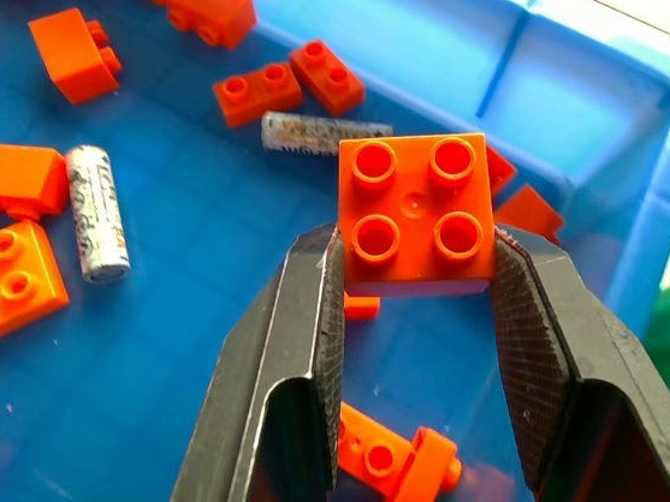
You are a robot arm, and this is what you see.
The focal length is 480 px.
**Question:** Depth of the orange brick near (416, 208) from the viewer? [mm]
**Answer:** 99

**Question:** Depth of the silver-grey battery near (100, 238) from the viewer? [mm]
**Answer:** 151

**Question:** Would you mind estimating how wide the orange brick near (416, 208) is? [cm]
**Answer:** 3.1

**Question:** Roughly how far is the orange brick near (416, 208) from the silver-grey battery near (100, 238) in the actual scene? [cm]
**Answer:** 11.0

